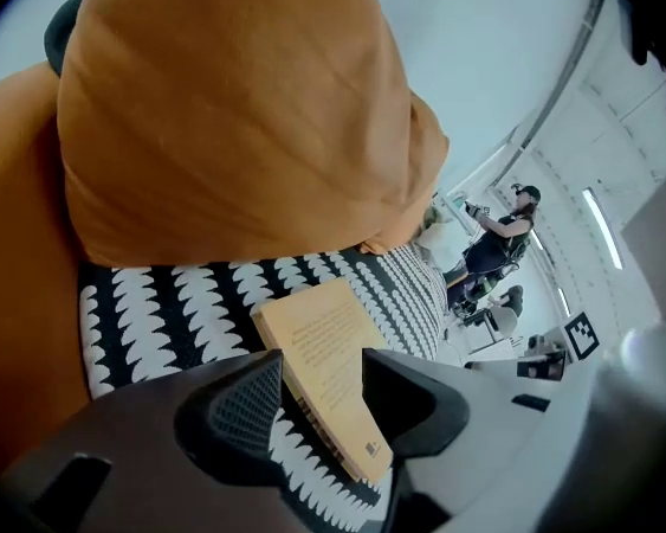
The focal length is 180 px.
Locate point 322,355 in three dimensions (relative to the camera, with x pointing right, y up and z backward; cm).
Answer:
(-1.2, -10.7, -20.2)

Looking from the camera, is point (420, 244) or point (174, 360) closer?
point (174, 360)

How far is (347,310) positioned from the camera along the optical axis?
10.76 inches

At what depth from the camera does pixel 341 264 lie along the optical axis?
392 millimetres

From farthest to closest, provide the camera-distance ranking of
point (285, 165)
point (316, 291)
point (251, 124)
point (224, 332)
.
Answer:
1. point (316, 291)
2. point (224, 332)
3. point (285, 165)
4. point (251, 124)

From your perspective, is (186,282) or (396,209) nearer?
(186,282)

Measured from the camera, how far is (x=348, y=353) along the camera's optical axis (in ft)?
0.748

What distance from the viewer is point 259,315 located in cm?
18.9

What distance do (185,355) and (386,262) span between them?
0.545 meters

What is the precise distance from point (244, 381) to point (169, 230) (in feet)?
0.480

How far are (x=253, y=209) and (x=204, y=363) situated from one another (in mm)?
160

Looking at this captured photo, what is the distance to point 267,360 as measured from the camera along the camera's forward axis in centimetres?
7.8

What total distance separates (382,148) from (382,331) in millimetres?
321

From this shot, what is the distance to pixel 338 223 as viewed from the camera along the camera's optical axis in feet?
0.768

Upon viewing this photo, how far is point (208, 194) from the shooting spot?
111 mm

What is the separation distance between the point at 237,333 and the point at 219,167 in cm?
17.0

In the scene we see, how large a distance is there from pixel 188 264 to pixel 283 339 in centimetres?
14.1

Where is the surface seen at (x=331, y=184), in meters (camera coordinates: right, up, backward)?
(-0.001, 0.078, -0.162)

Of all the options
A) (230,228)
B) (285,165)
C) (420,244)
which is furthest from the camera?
(420,244)

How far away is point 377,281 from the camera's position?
45.5 cm

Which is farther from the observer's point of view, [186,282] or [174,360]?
[186,282]

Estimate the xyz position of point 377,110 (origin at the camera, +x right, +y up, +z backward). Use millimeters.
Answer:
(41, 137, -128)

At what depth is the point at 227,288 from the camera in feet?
0.669
